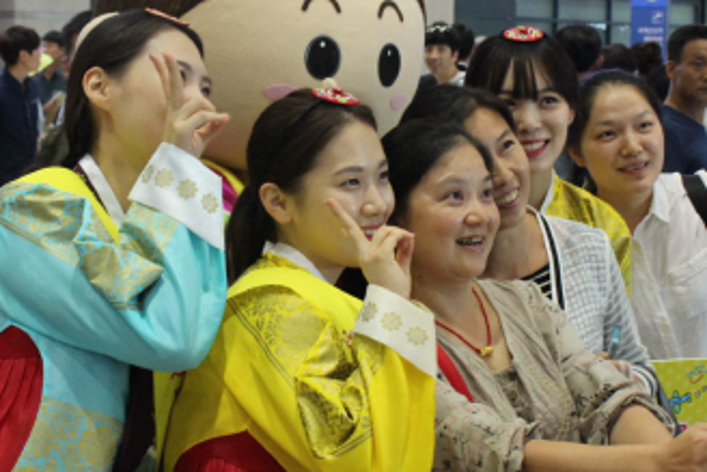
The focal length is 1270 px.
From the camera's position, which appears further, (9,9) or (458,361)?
(9,9)

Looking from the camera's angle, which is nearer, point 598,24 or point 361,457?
point 361,457

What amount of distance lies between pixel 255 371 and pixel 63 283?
0.89 feet

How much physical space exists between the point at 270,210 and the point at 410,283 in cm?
22

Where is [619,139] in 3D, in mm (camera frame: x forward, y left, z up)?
(2578, -546, 199)

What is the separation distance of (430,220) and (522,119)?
2.27 feet

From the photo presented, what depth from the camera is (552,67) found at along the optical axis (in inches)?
97.7

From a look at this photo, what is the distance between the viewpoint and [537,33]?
2522 millimetres

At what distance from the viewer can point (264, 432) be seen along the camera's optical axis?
1.63 meters

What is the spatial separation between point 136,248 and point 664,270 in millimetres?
1429

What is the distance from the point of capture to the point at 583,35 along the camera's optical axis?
4.97 metres

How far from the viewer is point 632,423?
5.91 ft

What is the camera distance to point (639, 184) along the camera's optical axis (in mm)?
2575

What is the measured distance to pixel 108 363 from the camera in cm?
175

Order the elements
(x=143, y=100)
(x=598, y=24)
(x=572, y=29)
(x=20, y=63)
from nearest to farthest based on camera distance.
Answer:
(x=143, y=100)
(x=572, y=29)
(x=20, y=63)
(x=598, y=24)

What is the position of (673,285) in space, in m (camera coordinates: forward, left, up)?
(2.69, -0.68, -0.11)

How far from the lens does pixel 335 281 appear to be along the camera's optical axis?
185 centimetres

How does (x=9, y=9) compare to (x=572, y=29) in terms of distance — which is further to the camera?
(x=9, y=9)

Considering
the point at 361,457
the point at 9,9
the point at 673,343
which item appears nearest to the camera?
the point at 361,457

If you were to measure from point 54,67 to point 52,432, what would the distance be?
5.44m

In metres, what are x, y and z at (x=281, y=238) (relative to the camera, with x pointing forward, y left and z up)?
(1.81, 0.10, 0.00)

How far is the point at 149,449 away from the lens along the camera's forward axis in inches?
72.4

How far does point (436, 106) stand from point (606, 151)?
1.87 ft
